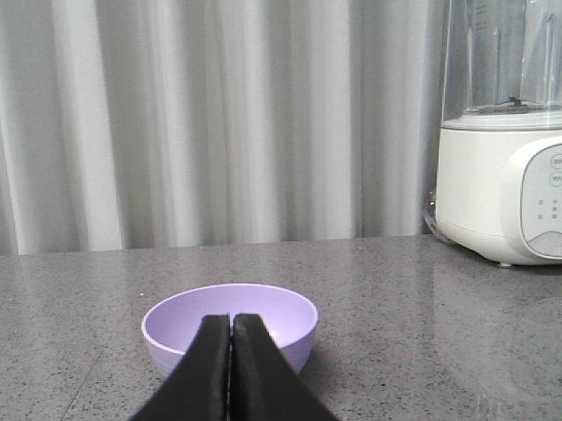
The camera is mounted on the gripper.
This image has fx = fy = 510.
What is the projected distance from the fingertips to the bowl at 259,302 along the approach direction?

28.9 centimeters

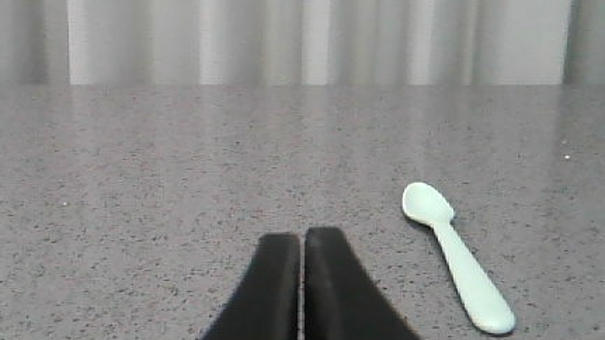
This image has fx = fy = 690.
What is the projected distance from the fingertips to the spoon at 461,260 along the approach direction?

23.3 centimeters

